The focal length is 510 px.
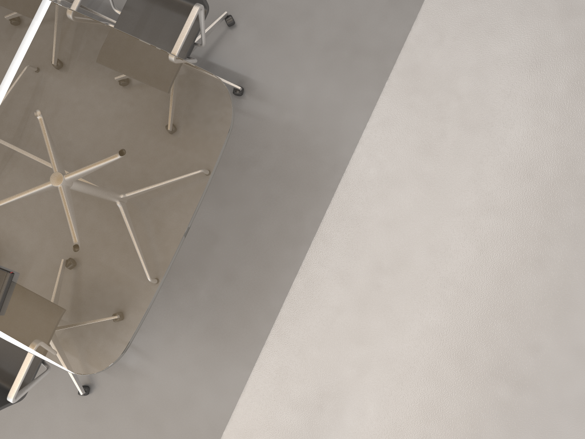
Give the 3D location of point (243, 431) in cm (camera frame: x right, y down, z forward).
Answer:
(-25, 108, 259)

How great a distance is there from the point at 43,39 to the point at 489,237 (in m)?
2.25

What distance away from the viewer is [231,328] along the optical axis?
2.65 metres

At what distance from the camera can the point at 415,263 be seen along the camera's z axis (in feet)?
8.37

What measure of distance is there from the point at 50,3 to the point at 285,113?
120 cm

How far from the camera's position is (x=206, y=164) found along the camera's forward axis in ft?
6.58

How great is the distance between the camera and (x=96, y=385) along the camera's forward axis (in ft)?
8.94

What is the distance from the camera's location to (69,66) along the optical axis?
2148mm

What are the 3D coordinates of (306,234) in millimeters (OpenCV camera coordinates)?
(73, 76, 2644)

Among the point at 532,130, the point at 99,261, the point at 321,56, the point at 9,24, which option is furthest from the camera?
the point at 321,56

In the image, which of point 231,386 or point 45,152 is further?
point 231,386

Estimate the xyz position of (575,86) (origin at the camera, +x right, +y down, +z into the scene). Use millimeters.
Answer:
(1410, -663, 2529)

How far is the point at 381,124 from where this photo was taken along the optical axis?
2652mm

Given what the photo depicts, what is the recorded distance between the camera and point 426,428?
2.46m

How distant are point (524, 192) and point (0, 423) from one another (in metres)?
3.03

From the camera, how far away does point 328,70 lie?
2.72 metres

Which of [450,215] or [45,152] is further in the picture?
[450,215]

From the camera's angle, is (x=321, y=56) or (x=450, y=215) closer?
(x=450, y=215)

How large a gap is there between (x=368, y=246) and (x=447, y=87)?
917 millimetres

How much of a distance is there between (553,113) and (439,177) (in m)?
0.64

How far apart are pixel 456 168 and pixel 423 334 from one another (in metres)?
0.85

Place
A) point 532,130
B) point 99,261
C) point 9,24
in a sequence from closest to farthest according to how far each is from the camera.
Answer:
point 99,261
point 9,24
point 532,130

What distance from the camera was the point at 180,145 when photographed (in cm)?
203
